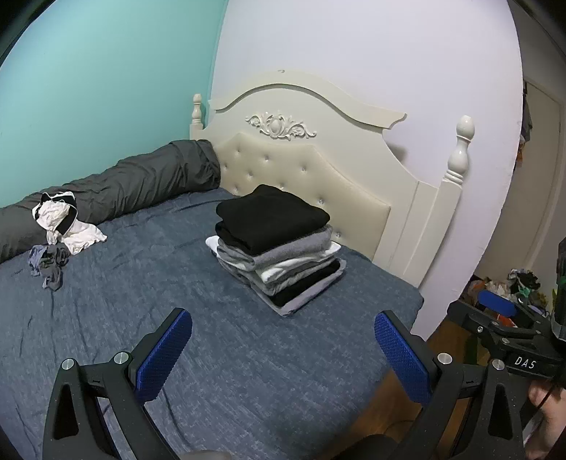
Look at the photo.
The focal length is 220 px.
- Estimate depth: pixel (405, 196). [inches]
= 24.3
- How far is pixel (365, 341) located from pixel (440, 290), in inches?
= 18.0
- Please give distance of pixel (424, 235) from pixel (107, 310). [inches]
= 38.1
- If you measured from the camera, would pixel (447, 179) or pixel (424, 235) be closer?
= pixel (447, 179)
